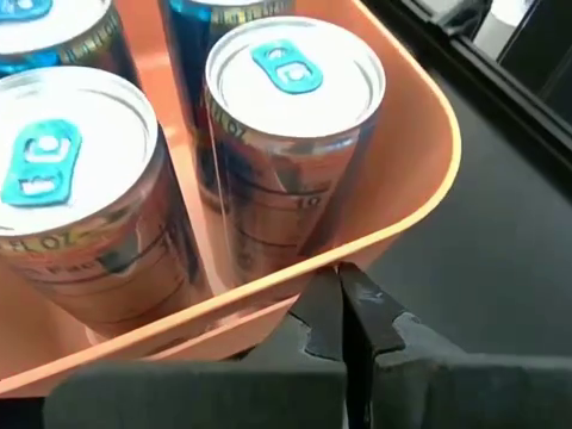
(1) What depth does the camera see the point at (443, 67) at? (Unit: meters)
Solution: Approx. 0.338m
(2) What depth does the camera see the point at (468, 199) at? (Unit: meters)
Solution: Approx. 0.264m
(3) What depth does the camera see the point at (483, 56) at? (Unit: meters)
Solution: Approx. 0.327m
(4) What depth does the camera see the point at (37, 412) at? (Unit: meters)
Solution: Approx. 0.036m
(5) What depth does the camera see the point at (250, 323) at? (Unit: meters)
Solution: Approx. 0.120m
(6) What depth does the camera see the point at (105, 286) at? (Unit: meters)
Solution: Approx. 0.109m
